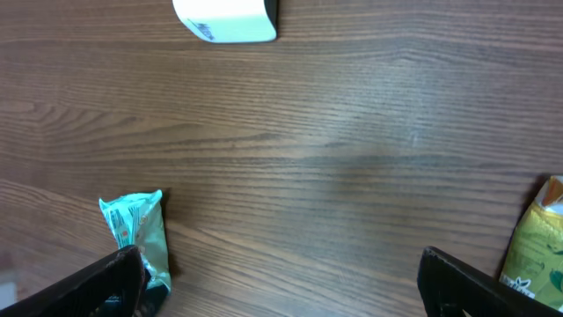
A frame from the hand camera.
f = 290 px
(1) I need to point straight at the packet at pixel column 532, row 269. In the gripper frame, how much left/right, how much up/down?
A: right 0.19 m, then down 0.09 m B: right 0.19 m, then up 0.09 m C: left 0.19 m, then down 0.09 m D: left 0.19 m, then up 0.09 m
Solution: A
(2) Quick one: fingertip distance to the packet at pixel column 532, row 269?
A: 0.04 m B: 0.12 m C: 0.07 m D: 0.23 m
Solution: D
